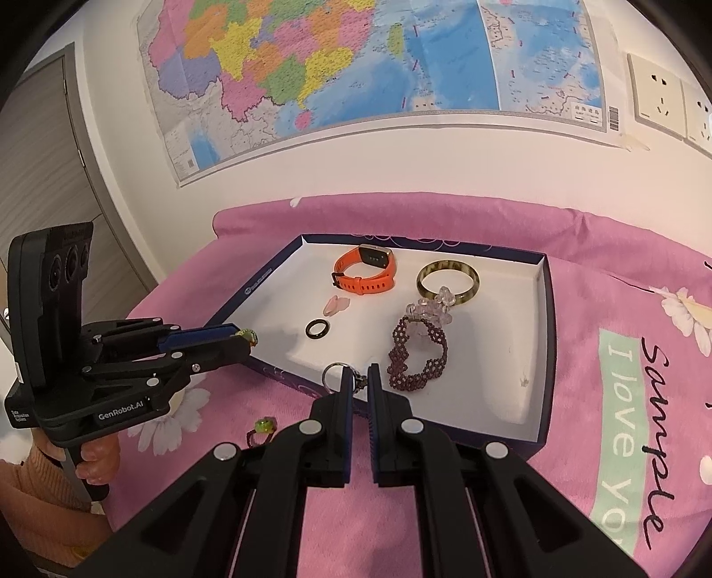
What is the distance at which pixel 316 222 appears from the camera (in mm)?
436

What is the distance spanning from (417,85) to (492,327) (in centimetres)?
28.8

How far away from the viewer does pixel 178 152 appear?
20.17 inches

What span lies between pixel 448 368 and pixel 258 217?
463 millimetres

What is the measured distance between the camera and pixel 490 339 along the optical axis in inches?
7.83

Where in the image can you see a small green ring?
[264,428]

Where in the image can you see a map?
(356, 67)

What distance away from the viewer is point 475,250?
0.252 m

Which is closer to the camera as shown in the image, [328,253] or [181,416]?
[181,416]

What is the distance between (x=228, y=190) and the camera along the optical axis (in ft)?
1.731

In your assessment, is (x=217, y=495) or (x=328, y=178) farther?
(x=328, y=178)

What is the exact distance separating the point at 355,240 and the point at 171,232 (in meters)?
0.902

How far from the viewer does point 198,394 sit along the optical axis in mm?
224

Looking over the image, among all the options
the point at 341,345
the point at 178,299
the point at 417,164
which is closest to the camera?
the point at 341,345

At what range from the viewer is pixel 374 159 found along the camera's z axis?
13.50 inches

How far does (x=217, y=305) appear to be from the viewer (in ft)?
1.086

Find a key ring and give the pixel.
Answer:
(335, 376)

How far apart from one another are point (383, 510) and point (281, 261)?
11.47 inches

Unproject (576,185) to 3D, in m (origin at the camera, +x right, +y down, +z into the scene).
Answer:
(0.261, -0.147, 0.223)

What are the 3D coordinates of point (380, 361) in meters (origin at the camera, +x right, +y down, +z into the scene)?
(0.018, 0.042, 0.211)
